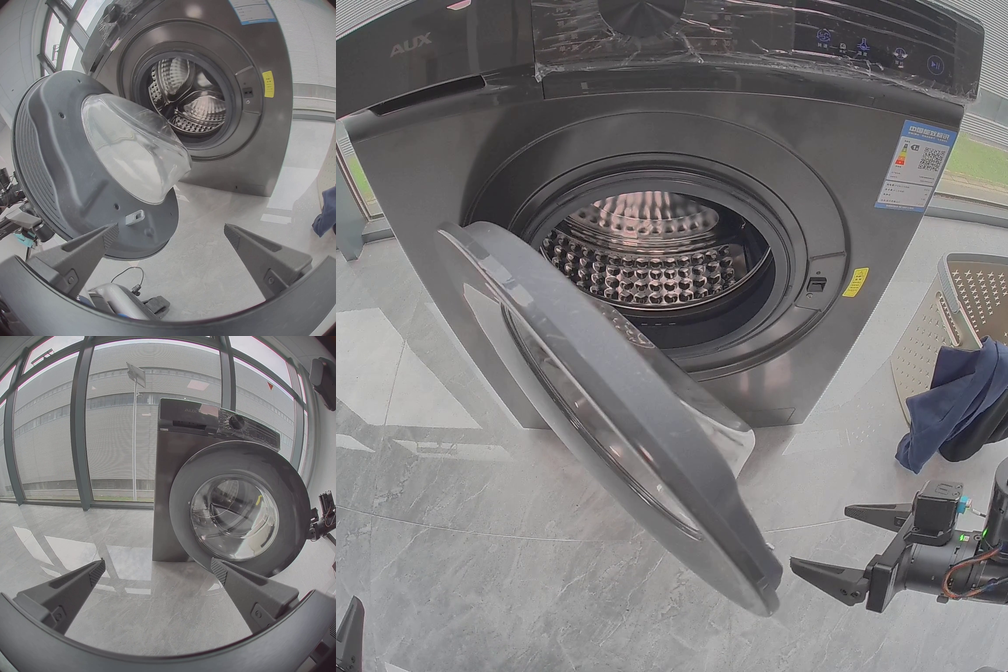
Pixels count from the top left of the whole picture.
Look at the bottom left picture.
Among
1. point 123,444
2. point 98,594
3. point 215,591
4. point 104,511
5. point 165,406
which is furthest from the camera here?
point 104,511

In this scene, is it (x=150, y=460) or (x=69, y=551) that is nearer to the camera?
(x=69, y=551)

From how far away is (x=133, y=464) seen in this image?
1.093 m

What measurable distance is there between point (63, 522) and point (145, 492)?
0.940 meters

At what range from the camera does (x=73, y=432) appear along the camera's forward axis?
2.402ft

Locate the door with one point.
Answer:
(204, 467)

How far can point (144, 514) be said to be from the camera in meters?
1.184

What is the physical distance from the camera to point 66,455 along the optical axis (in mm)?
911

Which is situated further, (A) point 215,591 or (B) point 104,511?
(B) point 104,511

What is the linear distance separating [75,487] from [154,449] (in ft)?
3.372

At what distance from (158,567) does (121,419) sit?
1.284 metres

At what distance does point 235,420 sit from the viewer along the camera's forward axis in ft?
1.108

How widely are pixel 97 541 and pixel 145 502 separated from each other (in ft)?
2.256

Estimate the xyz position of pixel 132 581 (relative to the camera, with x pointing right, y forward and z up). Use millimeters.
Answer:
(-192, 545, -437)

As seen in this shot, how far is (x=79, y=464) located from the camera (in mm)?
887

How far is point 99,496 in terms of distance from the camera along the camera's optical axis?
1.213m

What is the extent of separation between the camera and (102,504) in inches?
47.01

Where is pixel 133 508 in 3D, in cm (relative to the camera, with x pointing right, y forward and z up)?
(-39.5, 125.6, -4.9)
